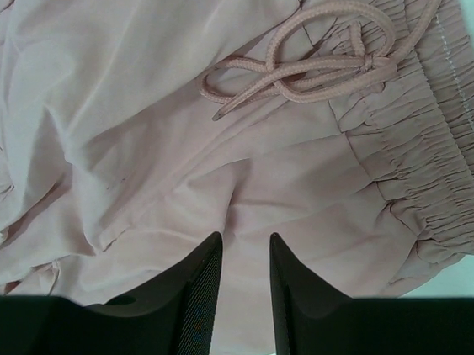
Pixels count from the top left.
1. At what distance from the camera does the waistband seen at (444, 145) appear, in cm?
16.4 centimetres.
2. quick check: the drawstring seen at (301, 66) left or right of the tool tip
Right.
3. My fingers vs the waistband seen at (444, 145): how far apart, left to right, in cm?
9.9 centimetres right.
